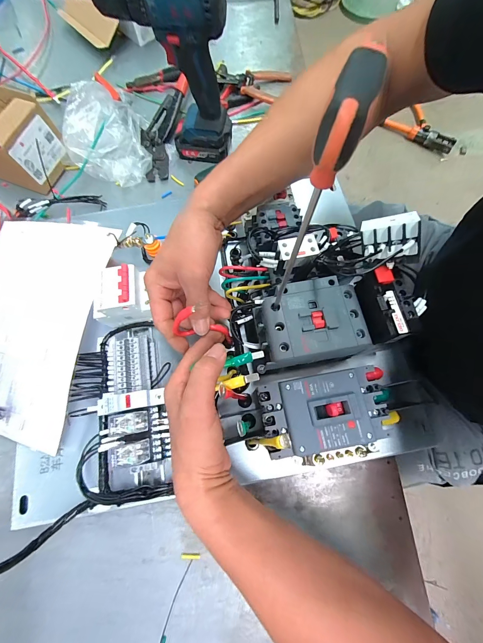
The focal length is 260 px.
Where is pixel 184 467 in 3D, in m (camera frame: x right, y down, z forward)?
(-0.047, 0.123, 0.220)

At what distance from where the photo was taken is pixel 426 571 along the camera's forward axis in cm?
78.2

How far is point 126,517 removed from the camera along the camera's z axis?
312 millimetres

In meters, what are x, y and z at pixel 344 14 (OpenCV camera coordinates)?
(0.638, -1.907, 1.633)

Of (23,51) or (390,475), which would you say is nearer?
(390,475)

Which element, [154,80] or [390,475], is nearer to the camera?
[390,475]

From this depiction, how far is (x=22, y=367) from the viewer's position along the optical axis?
35.1 cm

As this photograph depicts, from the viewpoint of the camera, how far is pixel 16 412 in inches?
13.27

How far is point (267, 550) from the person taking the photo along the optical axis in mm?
201

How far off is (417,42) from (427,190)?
1.41m

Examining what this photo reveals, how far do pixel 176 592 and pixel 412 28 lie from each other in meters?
0.60

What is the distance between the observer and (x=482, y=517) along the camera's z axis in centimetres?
81.2

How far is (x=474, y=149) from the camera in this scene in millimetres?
1215

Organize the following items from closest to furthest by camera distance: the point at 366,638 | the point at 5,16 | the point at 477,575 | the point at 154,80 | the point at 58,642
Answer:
the point at 366,638
the point at 58,642
the point at 154,80
the point at 5,16
the point at 477,575

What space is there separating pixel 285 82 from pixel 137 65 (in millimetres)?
335

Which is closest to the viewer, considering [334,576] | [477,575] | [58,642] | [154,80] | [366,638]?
[366,638]

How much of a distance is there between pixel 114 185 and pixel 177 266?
309 mm

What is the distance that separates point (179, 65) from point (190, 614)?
67.0 centimetres

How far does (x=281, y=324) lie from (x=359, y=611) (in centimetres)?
21.9

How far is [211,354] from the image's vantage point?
0.796ft

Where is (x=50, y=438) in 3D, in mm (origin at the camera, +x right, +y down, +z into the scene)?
(-230, 141, 317)

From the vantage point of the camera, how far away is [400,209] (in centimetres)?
49.9

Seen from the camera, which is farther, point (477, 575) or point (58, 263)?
point (477, 575)
